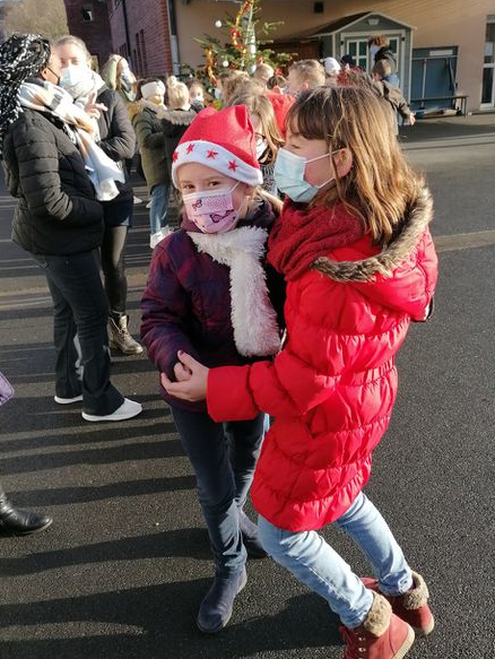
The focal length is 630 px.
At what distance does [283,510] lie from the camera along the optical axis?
1.81 metres

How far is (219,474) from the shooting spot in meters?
2.23

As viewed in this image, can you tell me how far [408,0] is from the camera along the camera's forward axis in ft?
55.3

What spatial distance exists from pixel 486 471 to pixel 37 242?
8.07ft

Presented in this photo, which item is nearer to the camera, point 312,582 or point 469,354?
point 312,582

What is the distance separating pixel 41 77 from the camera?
3004 millimetres

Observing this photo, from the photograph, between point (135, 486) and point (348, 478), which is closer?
point (348, 478)

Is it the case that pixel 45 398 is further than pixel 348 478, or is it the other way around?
pixel 45 398

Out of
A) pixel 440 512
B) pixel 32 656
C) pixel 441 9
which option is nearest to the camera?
pixel 32 656

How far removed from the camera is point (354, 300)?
1.53 meters

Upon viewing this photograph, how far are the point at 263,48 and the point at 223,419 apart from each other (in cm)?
1457

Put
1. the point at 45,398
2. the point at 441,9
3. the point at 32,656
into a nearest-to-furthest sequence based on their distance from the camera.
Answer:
the point at 32,656 → the point at 45,398 → the point at 441,9

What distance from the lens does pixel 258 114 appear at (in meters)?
2.90

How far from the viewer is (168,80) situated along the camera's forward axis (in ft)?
23.5

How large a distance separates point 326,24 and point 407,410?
15.3m

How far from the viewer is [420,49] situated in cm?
1722

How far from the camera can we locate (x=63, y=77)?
11.4 ft

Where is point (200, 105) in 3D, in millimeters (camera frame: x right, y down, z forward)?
(-597, -2850, 7857)

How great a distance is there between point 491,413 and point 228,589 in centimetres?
191

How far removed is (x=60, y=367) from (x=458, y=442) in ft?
7.56

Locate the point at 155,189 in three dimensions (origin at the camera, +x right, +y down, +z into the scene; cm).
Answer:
(-103, -157, 694)

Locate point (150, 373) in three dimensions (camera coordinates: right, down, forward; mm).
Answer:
(-647, 292, 4227)

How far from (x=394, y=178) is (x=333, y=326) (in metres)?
0.42
